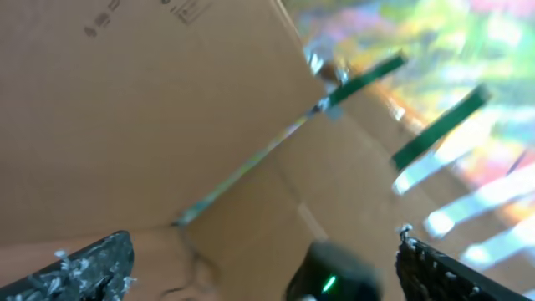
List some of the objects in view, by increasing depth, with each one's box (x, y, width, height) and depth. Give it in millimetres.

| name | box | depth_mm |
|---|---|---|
| black plastic object | [285, 242, 97, 59] | 222 |
| cardboard box | [0, 0, 324, 245] | 493 |
| white tape strip | [424, 164, 111, 74] | 694 |
| white tape strip | [461, 215, 74, 56] | 695 |
| green tape strip | [392, 86, 98, 85] | 774 |
| colorful plastic sheet | [285, 0, 250, 224] | 828 |
| cardboard box | [189, 89, 346, 212] | 881 |
| green tape strip | [329, 53, 78, 54] | 897 |

